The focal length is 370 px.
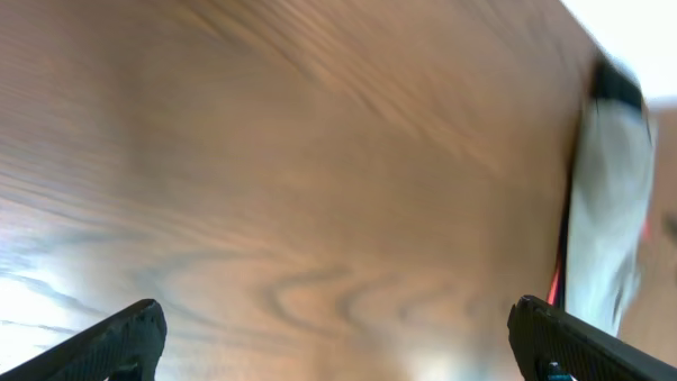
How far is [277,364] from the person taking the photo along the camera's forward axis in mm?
377

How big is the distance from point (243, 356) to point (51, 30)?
12.33 inches

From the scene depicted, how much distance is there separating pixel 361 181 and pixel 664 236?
2.634ft

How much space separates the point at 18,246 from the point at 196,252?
121 mm

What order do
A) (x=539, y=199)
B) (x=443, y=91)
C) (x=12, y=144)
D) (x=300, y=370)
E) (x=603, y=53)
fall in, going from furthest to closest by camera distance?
1. (x=603, y=53)
2. (x=539, y=199)
3. (x=443, y=91)
4. (x=300, y=370)
5. (x=12, y=144)

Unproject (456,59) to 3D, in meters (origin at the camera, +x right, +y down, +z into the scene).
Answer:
(0.162, -0.182, 0.501)

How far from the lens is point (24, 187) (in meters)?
0.251

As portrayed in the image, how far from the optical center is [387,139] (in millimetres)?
440

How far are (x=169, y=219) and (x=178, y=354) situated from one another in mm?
120

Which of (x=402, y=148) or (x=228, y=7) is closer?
(x=228, y=7)

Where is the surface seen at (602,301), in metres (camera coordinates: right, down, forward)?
(0.549, 0.232, 0.756)

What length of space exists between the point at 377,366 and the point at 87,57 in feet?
1.448

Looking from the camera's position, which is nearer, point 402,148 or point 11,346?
point 11,346

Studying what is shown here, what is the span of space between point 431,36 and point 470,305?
39.8cm

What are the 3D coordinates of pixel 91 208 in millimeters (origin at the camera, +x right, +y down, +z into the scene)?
(-188, 14, 275)

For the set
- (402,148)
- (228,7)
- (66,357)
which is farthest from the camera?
(402,148)

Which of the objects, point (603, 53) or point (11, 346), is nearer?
point (11, 346)

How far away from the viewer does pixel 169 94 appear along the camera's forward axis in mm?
300

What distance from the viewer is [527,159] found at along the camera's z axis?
0.629 metres

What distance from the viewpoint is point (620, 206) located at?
73.8 centimetres

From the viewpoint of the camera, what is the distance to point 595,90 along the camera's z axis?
73.9 cm

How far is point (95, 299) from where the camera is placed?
0.281 metres

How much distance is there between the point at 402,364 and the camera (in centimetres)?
48.5
